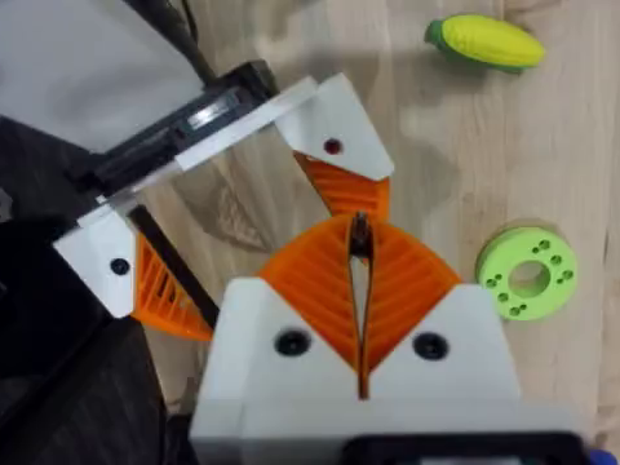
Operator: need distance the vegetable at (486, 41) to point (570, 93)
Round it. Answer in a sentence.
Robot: It's about 10 cm.
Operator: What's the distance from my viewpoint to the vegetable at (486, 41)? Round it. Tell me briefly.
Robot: 34 cm.
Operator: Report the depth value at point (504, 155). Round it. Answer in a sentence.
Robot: It's 40 cm away.
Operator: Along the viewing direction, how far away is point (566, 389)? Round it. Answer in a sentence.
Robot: I'd estimate 46 cm.
